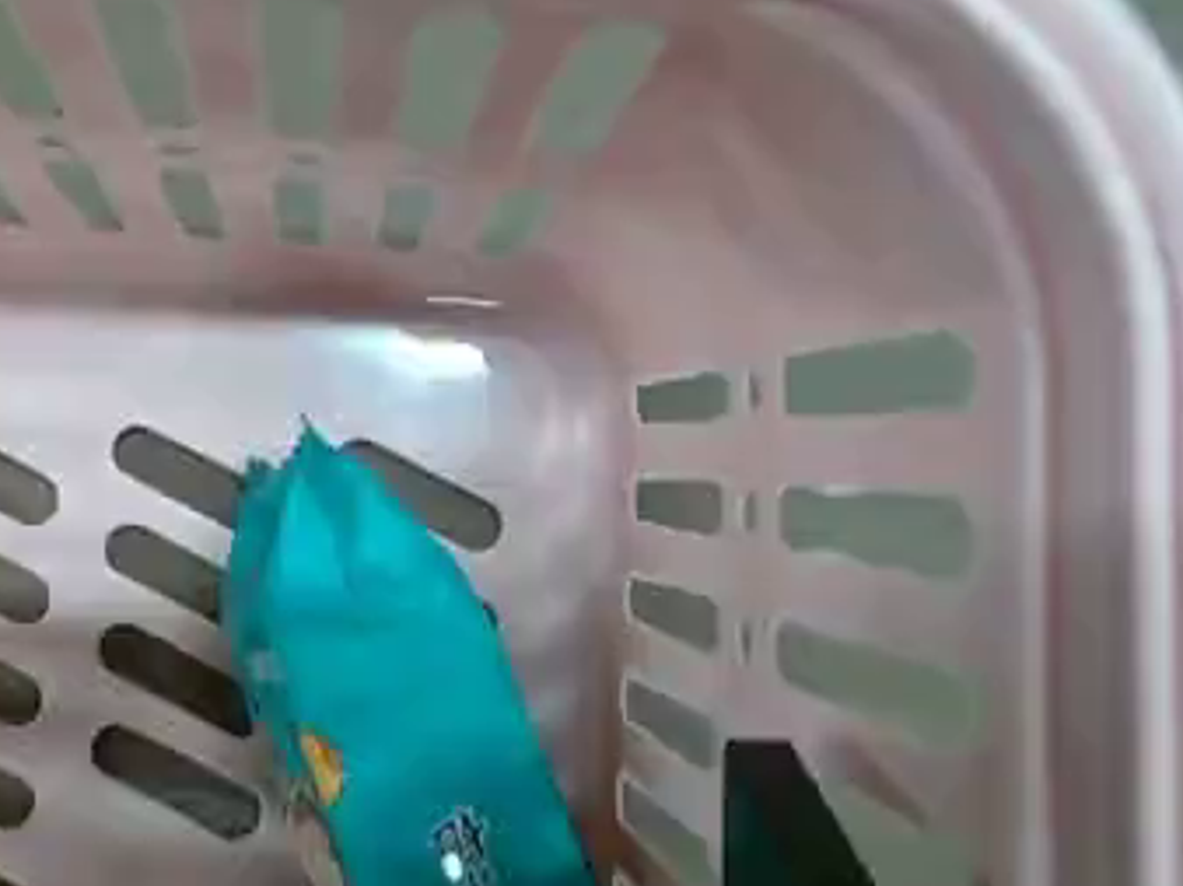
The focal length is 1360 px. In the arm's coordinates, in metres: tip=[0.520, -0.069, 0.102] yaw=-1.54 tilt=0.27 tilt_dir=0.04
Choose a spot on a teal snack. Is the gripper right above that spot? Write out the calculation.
Teal snack: at (418, 800)
Spot straight below the gripper: (349, 690)
Error right in the image ≈ 0.011 m
Error up in the image ≈ -0.016 m
Image right, in the arm's axes = (cos(yaw), sin(yaw)) = (cos(-1.54), sin(-1.54)) = (0.031, -1.000)
Image up, in the arm's axes = (-sin(yaw), cos(yaw)) = (1.000, 0.031)
Move = error right * image right + error up * image up = 0.011 * (0.031, -1.000) + (-0.016) * (1.000, 0.031) = (-0.016, -0.011) m
Goal = tip + move = (0.520, -0.069) + (-0.016, -0.011) = (0.504, -0.080) m
Distance to move = sqrt((-0.016)^2 + (-0.011)^2) = 0.019 m
Lined up (within 0.02 m)? 0.019 < 0.02, so yes
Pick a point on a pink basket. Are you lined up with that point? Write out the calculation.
Pink basket: at (960, 313)
Spot straight below the gripper: (349, 690)
Error right in the image ≈ 0.058 m
Error up in the image ≈ 0.045 m
Image right, in the arm's axes = (cos(yaw), sin(yaw)) = (cos(-1.54), sin(-1.54)) = (0.031, -1.000)
Image up, in the arm's axes = (-sin(yaw), cos(yaw)) = (1.000, 0.031)
Move = error right * image right + error up * image up = 0.058 * (0.031, -1.000) + 0.045 * (1.000, 0.031) = (0.047, -0.057) m
Goal = tip + move = (0.520, -0.069) + (0.047, -0.057) = (0.567, -0.126) m
Distance to move = sqrt(0.047^2 + (-0.057)^2) = 0.074 m
Lined up (within 0.02 m)? 0.074 >= 0.02, so no
